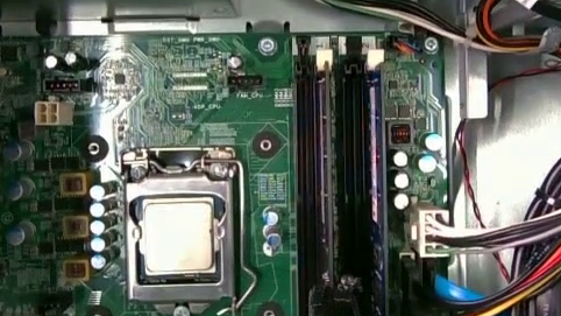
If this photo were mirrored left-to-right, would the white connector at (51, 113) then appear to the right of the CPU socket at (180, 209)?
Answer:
yes
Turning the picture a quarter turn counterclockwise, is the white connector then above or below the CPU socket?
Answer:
below
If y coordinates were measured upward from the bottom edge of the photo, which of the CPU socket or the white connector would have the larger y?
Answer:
the white connector
